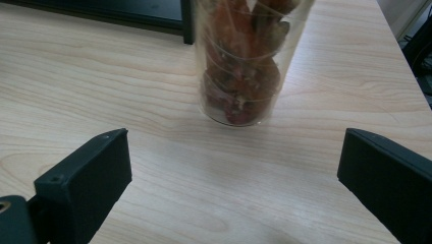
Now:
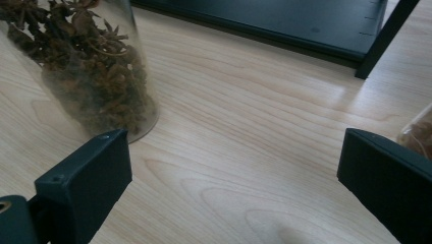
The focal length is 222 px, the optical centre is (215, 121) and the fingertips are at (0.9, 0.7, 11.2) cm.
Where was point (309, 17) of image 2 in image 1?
out of view
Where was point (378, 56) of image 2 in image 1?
[189, 22]
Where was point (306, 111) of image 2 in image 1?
[129, 76]
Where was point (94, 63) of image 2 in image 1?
out of view
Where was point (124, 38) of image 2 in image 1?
out of view
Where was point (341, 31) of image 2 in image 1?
[175, 5]
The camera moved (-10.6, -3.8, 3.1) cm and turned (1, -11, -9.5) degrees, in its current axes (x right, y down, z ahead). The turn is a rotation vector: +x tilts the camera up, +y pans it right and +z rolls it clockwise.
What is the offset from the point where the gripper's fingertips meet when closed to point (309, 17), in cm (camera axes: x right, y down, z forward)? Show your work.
Match in image 1: out of view, so can't triangulate
Estimated depth ≈ 26.0 cm
Right of the camera ≈ 11.1 cm
Down from the camera ≈ -12.3 cm
From the fingertips = (right, down, depth) − fingertips = (11.1, -12.3, 26.0) − (0.9, 0.7, 11.2) = (10.2, -13.0, 14.8) cm
If I closed now, would that point be between the fingertips? no
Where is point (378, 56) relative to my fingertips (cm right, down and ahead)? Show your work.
Match in image 1: (189, 22)
Lens distortion: small
Corrected for the turn = (189, 22) rotated by (-1, 11, 9.5) degrees = (248, 27)
Shift in x = 248 − 378 = -130 px
Pixels from centre = 248 − 215 = 33 px
Depth = (focal length × move right − pixels from centre × move ahead) / shift = (222 × (-10.6) − 33 × 3.1) / (-130) = (-2353.2 − 102.3) / (-130) = -2455.5 / (-130) = 18.9 cm
Right of the camera = (x − centre x) × depth / focal length = (378 − 215) × 18.9 / 222 = 13.9 cm
Down from the camera = (y − centre y) × depth / focal length = (56 − 121) × 18.9 / 222 = -5.5 cm
From the fingertips = (right, down, depth) − fingertips = (13.9, -5.5, 18.9) − (0.9, 0.7, 11.2) = (13.0, -6.2, 7.7) cm
If I closed now, would that point be between the fingertips? no
